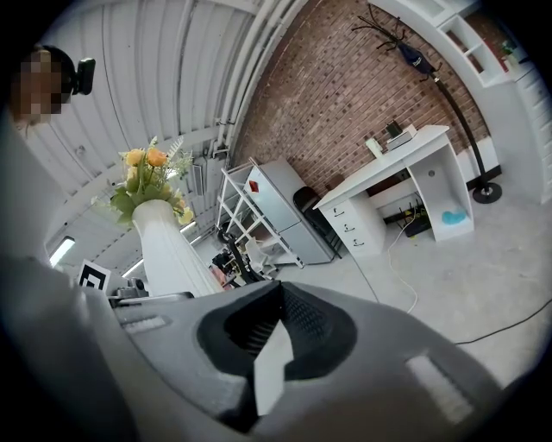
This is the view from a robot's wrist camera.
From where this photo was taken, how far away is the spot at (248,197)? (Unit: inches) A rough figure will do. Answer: 79 inches.
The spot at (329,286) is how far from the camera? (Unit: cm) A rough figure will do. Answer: 125 centimetres.
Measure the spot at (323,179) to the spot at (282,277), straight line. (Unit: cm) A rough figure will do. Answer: 176 centimetres.
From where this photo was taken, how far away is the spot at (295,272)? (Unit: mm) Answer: 2044 millimetres.
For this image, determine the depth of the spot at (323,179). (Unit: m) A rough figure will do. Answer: 1.68 metres.
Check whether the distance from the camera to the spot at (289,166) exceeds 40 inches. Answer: Yep.
